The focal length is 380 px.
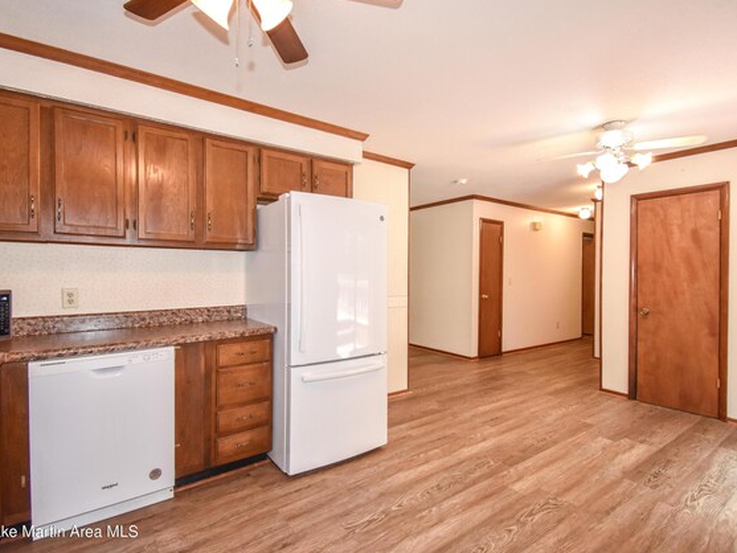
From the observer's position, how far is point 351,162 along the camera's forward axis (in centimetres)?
326

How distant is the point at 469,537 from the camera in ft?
6.35

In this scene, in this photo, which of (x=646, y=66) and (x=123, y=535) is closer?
(x=123, y=535)

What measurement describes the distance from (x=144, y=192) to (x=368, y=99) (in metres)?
1.59

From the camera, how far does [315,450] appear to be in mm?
2467

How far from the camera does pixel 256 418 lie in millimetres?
2496

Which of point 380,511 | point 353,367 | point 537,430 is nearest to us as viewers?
point 380,511

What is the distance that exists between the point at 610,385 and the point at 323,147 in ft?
12.9

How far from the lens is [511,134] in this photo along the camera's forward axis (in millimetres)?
3247

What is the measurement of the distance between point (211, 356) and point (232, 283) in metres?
0.81

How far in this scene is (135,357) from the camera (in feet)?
6.54

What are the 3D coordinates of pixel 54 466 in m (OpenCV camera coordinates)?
(-1.55, 0.94, 1.81)

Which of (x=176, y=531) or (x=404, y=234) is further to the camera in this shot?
(x=404, y=234)

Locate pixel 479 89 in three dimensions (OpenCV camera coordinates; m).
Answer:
(0.71, -1.21, 2.46)

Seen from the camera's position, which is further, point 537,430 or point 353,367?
point 537,430

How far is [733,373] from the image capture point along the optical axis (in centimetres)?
346

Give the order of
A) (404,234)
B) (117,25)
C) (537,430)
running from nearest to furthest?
(117,25) < (537,430) < (404,234)

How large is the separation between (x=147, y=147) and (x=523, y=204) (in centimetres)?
555

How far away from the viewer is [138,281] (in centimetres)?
257

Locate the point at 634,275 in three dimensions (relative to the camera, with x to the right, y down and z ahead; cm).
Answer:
(274, -1, 401)

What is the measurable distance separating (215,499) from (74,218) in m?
1.83

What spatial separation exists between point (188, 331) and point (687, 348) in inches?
173

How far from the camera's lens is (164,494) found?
2.15 metres
